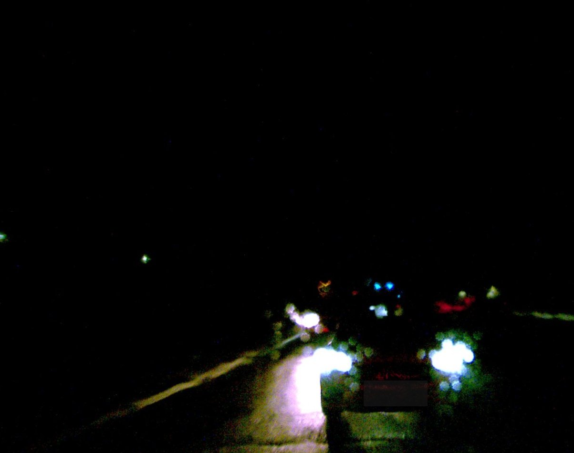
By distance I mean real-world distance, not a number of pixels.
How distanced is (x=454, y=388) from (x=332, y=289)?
67241mm

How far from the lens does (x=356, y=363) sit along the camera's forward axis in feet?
16.1

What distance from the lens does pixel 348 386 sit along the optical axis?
4.70 m

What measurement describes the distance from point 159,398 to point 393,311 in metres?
4.27

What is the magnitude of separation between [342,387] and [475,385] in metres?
4.02

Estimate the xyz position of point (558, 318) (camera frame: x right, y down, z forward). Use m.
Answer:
(13.04, 4.25, 18.54)

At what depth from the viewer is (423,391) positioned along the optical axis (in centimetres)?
473

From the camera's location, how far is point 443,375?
5016 millimetres

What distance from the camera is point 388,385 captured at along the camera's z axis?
4517 mm

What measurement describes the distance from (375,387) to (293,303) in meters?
63.2

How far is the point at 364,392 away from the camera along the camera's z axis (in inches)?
186

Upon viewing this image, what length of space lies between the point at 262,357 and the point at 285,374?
3.62 m

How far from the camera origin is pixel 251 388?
8.62 m

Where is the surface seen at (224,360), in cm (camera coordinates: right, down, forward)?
(-163, 348, 1166)

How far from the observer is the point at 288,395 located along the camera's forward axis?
25.1ft

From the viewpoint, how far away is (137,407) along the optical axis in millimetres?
7155

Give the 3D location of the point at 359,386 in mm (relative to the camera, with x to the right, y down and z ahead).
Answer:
(772, 1783, 4688)
